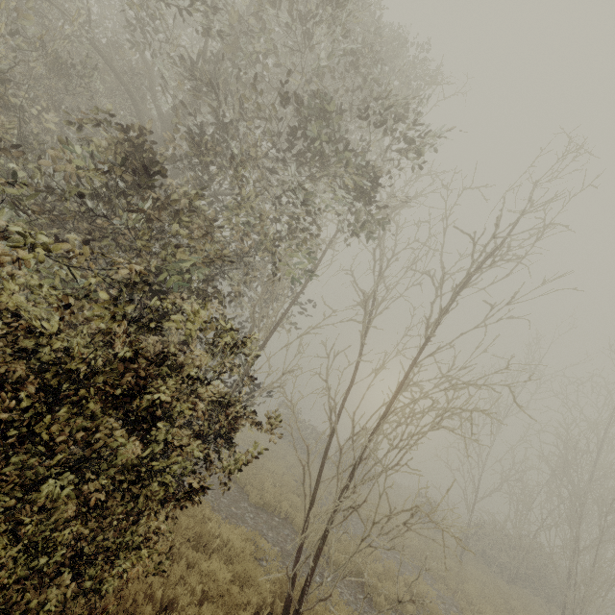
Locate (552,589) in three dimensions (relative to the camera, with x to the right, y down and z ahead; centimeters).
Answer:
(1446, 1668, 1819)

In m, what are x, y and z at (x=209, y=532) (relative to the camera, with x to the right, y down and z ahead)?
(-2.44, 5.57, 7.61)

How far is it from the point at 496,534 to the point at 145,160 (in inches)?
865

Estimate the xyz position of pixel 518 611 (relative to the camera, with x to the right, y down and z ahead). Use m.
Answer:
(9.04, 13.04, 13.18)

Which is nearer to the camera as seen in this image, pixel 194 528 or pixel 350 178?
pixel 350 178

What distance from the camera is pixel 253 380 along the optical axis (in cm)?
405

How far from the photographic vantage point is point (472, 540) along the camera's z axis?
2136 cm

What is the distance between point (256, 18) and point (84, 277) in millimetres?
6660

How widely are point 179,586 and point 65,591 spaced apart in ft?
10.5

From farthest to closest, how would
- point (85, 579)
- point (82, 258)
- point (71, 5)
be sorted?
point (71, 5) > point (85, 579) > point (82, 258)

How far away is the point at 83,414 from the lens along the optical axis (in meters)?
2.63

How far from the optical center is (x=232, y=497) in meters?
11.1

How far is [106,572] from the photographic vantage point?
3.61 m

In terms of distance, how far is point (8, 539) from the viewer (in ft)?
9.09

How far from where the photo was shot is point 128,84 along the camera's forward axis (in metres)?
8.72

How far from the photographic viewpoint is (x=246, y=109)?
21.3ft

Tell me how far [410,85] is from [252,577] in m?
14.6

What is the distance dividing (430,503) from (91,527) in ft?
18.5

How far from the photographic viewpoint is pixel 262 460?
16750 millimetres

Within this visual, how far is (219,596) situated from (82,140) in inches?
316

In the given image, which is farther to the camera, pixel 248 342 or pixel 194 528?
pixel 194 528

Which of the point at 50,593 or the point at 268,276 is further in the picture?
the point at 268,276

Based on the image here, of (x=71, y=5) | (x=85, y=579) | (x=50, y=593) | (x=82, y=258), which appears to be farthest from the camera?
(x=71, y=5)
